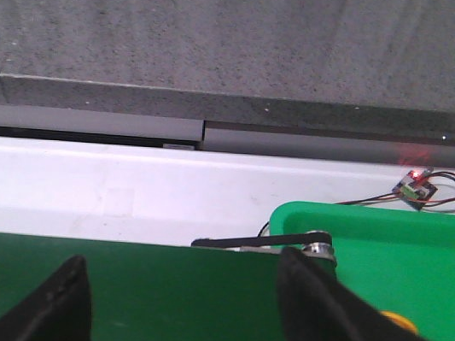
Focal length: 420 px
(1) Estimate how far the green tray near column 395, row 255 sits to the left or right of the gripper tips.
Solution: Roughly 21.7 cm to the right.
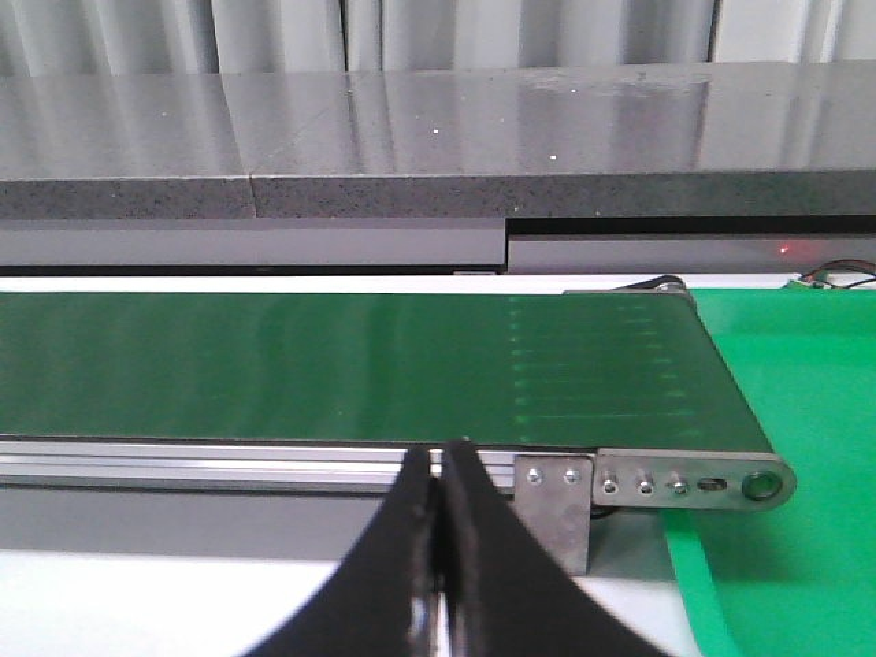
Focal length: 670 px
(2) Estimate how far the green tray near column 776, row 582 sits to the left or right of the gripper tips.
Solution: Roughly 15.3 cm to the right.
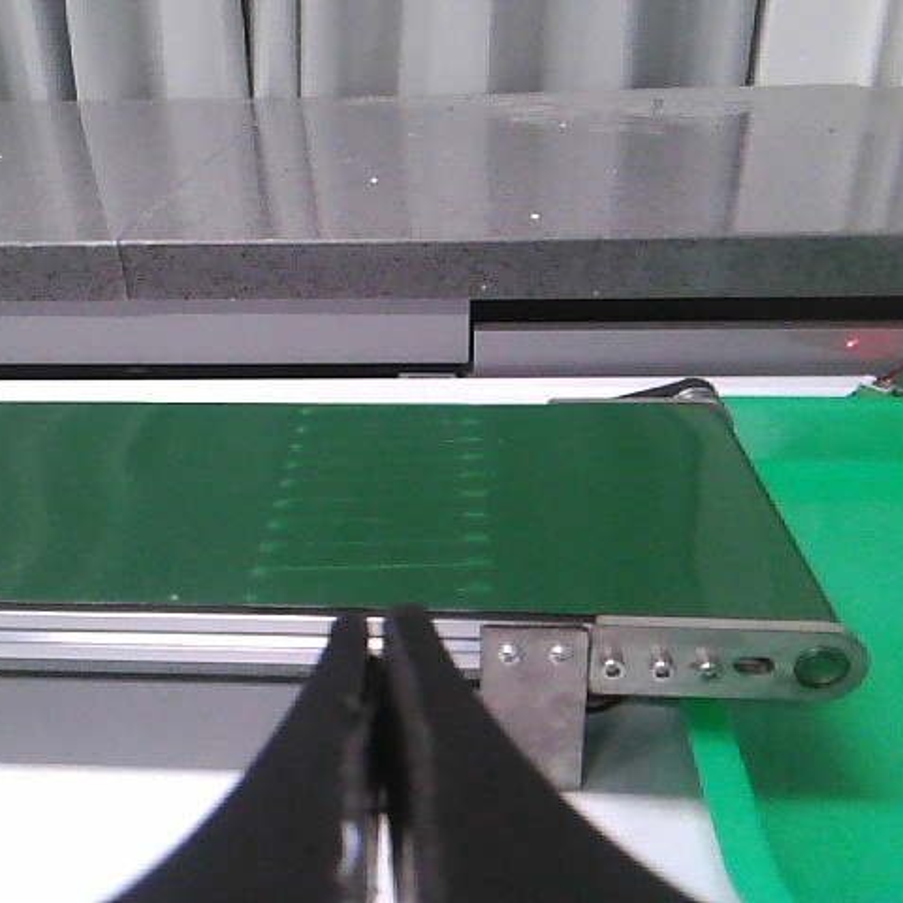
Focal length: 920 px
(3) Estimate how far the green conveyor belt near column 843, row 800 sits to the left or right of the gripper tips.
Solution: Roughly 15.3 cm to the right.
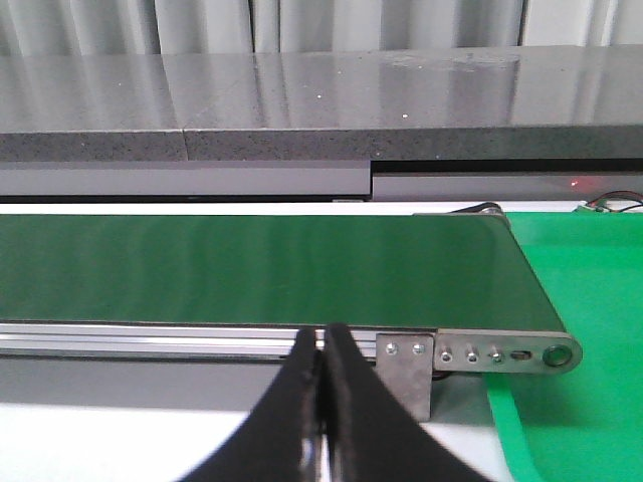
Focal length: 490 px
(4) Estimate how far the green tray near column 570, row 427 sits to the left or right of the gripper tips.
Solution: Roughly 15.3 cm to the right.
